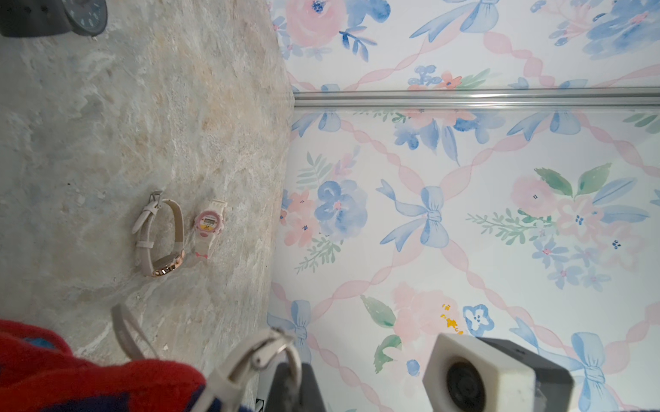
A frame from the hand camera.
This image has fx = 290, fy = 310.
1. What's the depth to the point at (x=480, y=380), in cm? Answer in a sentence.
The point at (x=480, y=380) sits 12.3 centimeters from the camera.
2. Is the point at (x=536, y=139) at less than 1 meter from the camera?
yes
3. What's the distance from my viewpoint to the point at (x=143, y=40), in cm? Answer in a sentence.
The depth of the point at (x=143, y=40) is 22.5 centimeters.
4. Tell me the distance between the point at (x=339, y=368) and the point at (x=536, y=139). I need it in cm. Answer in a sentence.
A string stretched from the point at (x=339, y=368) to the point at (x=536, y=139) would measure 67.5 centimeters.
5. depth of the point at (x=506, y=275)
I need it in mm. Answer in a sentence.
The distance between the lens and the point at (x=506, y=275) is 667 millimeters.
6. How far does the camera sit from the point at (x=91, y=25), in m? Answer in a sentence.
In camera coordinates, the point at (x=91, y=25) has a depth of 0.169 meters.
